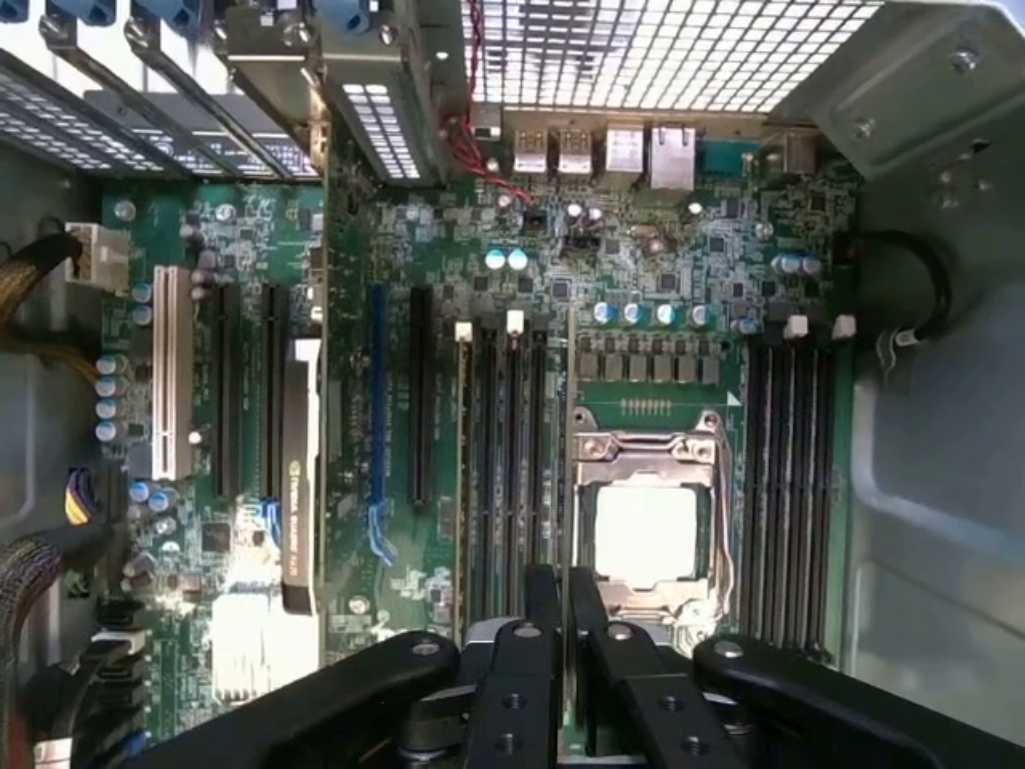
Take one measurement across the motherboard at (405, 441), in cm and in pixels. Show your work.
Real size ≈ 31.2 cm
Edge pixels: (113, 458), (842, 417)
Size in pixels = √((842 - 113)² + (458 - 417)²) = 730 px
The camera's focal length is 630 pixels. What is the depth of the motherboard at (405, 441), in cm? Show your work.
Distance from the camera = focal length × real size / size in pixels = 630 × 31.2 / 730 = 26.9 cm
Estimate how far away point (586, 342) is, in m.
0.268
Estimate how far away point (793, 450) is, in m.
0.271
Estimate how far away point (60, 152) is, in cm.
22.9
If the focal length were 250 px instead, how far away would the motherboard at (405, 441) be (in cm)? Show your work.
Distance from the camera = focal length × real size / size in pixels = 250 × 31.2 / 730 = 10.7 cm
